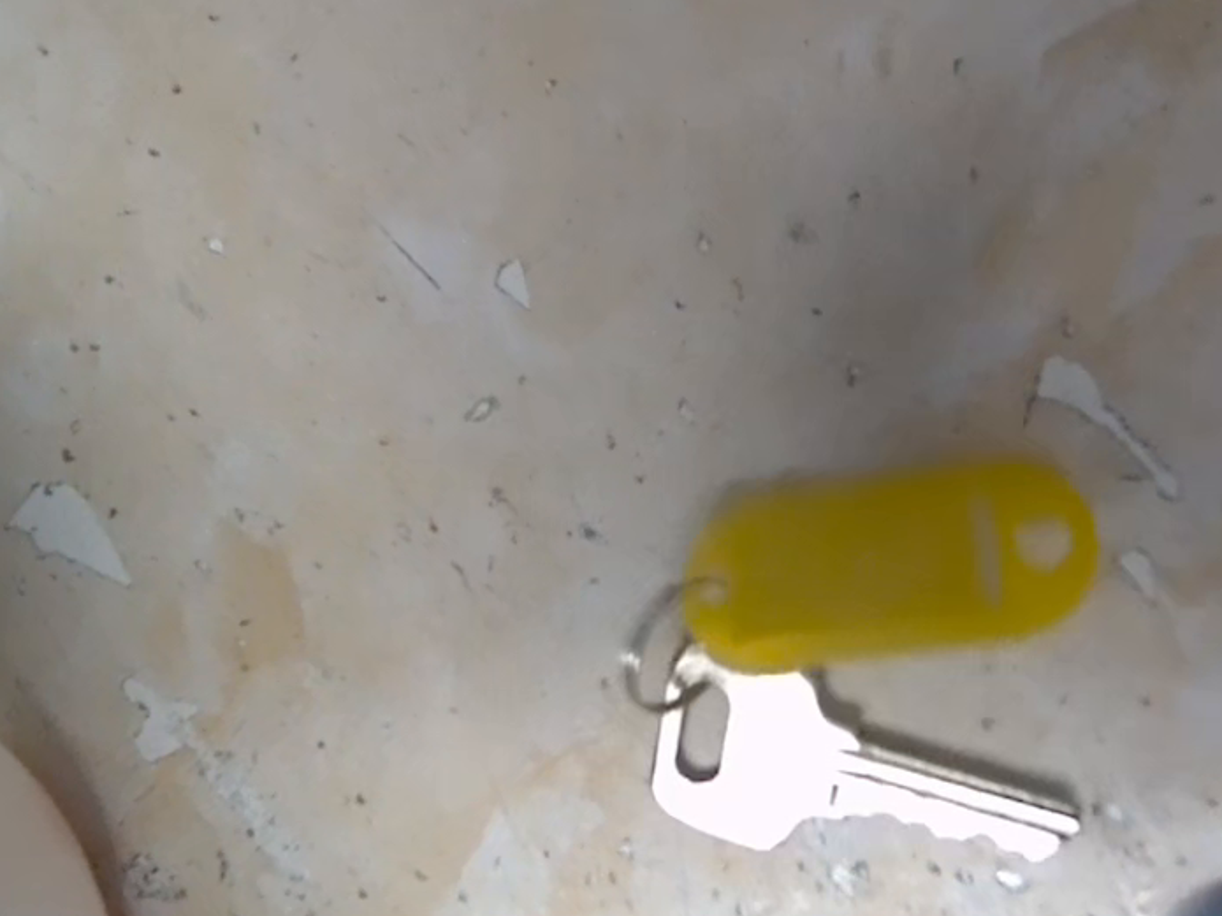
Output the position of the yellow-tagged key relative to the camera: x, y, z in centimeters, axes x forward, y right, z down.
(13.9, 3.0, 0.8)
